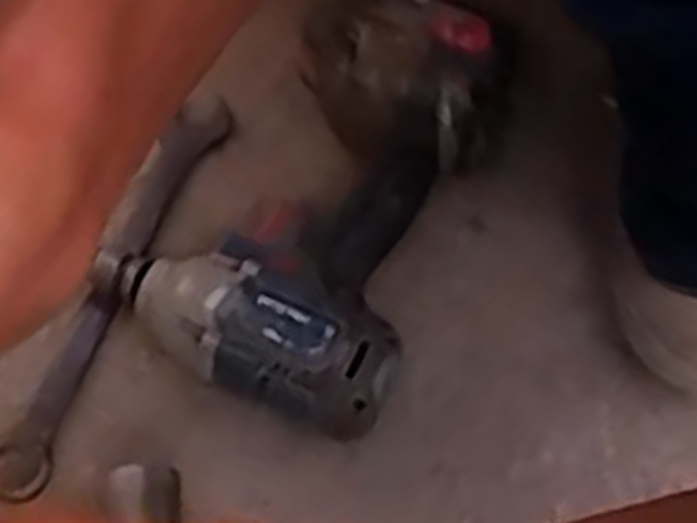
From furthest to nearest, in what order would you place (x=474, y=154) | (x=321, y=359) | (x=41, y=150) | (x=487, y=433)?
1. (x=474, y=154)
2. (x=487, y=433)
3. (x=321, y=359)
4. (x=41, y=150)

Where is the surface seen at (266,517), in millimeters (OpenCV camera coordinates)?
(-38, 119, 512)

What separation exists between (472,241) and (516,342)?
0.191 feet

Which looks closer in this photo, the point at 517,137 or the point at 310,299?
the point at 310,299

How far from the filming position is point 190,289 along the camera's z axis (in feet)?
1.670

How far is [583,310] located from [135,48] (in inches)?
14.42

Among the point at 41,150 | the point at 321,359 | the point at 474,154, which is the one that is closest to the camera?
the point at 41,150

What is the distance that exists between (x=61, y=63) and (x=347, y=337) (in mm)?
273

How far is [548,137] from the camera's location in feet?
2.053

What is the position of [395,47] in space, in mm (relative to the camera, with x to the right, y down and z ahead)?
(24, -111, 560)

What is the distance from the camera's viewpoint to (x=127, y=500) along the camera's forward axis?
1.587 feet

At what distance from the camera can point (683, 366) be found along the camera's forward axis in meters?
0.540

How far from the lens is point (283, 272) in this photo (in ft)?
1.709

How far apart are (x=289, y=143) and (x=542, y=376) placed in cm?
19.4

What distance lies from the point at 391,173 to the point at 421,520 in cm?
17.0

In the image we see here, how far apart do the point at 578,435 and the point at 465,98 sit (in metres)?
0.178

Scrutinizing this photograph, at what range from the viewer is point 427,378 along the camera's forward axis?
563 mm

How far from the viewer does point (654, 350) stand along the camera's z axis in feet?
1.791

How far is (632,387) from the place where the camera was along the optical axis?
55.5 cm

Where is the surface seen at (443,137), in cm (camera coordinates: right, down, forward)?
(4.9, -6.4, 55.7)

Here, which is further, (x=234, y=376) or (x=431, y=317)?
(x=431, y=317)

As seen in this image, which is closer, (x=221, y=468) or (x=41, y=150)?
(x=41, y=150)

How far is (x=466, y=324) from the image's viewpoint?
571 mm
